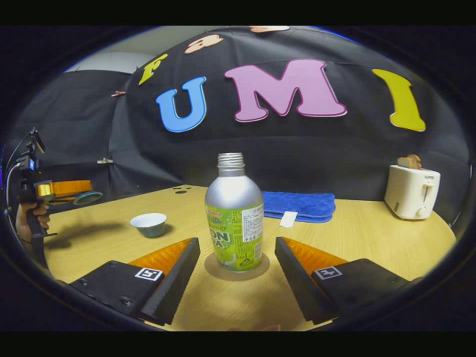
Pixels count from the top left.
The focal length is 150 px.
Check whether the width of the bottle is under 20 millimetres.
Nope.
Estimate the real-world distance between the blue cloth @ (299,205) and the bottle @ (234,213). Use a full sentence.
The estimated distance from the bottle to the blue cloth is 281 millimetres.
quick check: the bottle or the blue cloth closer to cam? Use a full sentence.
Of the bottle and the blue cloth, nearest the camera position is the bottle.
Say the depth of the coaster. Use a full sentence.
The camera is separated from the coaster by 178 millimetres.
